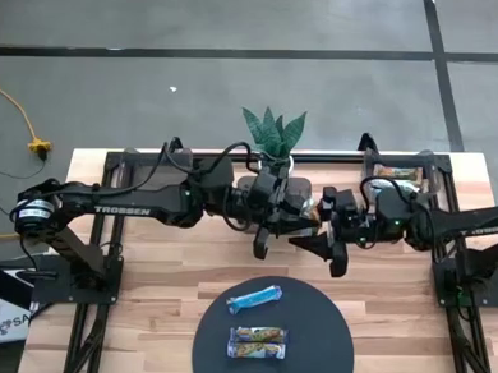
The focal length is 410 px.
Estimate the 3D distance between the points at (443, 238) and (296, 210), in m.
0.267
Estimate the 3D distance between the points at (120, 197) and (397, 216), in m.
0.466
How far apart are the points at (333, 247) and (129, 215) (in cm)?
36.2
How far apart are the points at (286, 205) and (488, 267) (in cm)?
47.4
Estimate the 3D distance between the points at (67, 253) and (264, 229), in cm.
42.7
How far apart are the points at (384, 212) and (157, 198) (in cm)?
39.4
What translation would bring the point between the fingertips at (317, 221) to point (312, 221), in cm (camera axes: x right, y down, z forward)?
-1.0, 0.0, -0.9
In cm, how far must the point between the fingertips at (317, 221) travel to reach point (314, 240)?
3.5
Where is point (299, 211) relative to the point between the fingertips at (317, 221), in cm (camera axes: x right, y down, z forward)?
-3.2, -1.8, 0.3
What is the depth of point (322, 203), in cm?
77.8
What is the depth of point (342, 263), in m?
0.698
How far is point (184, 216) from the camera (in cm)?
72.2
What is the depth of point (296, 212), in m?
0.742
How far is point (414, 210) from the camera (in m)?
0.673
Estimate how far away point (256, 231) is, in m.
0.688
